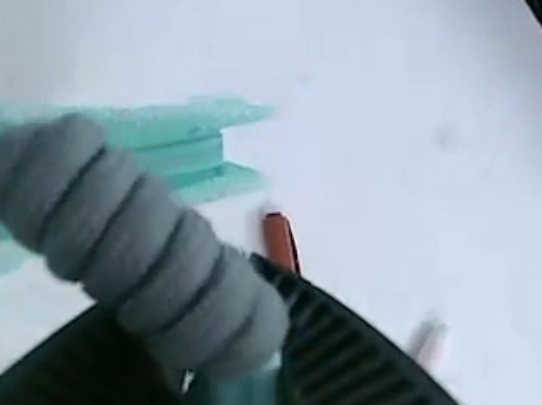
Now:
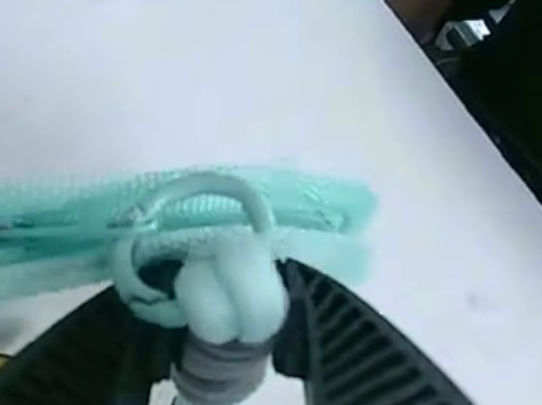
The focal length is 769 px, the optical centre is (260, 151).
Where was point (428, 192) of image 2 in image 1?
[410, 12]
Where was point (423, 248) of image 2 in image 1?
[395, 80]
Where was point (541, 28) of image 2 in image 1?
out of view
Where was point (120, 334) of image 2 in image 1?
on the gripper
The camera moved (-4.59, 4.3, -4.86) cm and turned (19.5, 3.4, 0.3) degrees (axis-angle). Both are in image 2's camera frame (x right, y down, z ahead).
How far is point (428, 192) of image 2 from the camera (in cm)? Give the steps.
Match in image 1: (410, 12)
Lens distortion: small
With the camera's turn undone = (410, 12) rotated by (-19.5, -3.4, -0.3) degrees = (362, 276)
Shift in y = 276 - 192 = 84 px
Pixels from centre = 276 - 151 = 125 px
Depth = (focal length · move down - pixels from centre · move ahead) / shift = (769 · 4.3 - 125 · (-4.86)) / 84 = (3306.7 - (-607.5)) / 84 = 3914.2 / 84 = 46.6 cm
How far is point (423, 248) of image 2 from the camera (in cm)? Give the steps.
Match in image 1: (395, 80)
Lens distortion: small
With the camera's turn undone = (395, 80) rotated by (-19.5, -3.4, -0.3) degrees = (351, 345)
Shift in y = 345 - 248 = 97 px
Pixels from centre = 345 - 151 = 194 px
Depth = (focal length · move down - pixels from centre · move ahead) / shift = (769 · 4.3 - 194 · (-4.86)) / 97 = (3306.7 - (-942.84)) / 97 = 4249.54 / 97 = 43.8 cm
